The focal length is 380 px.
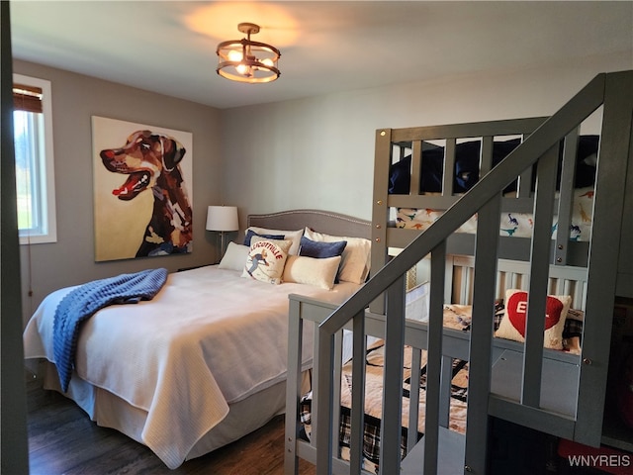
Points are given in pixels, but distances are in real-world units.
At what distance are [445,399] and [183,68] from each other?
9.61 ft

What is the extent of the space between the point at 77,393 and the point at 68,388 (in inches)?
4.1

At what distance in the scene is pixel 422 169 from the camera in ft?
4.81

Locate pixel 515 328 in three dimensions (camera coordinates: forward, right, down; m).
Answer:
(2.20, 1.14, 0.52)

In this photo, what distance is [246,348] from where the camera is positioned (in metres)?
2.19

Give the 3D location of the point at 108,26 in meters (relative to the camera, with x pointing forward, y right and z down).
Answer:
(2.28, -1.23, -1.25)

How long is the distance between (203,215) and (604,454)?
4.06 metres

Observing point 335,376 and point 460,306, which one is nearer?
point 335,376

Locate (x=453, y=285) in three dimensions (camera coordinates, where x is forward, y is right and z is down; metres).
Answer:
(2.95, 1.05, 0.37)

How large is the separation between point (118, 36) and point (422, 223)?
2.26 meters

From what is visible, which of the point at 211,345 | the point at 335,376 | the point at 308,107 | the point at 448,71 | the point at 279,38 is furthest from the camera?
the point at 308,107

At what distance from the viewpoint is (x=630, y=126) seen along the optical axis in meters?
0.79

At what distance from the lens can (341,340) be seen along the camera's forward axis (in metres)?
1.49

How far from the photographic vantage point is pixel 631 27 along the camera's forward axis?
6.98 ft

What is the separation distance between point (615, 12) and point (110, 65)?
332 cm

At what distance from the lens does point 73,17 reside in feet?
7.18

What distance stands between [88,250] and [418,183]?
126 inches

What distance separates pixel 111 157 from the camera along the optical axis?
3.52 metres

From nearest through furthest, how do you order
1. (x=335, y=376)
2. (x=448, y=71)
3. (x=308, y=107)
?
1. (x=335, y=376)
2. (x=448, y=71)
3. (x=308, y=107)

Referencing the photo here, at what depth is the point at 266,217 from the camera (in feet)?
13.8

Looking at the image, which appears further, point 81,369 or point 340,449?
point 81,369

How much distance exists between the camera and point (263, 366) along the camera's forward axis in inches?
89.3
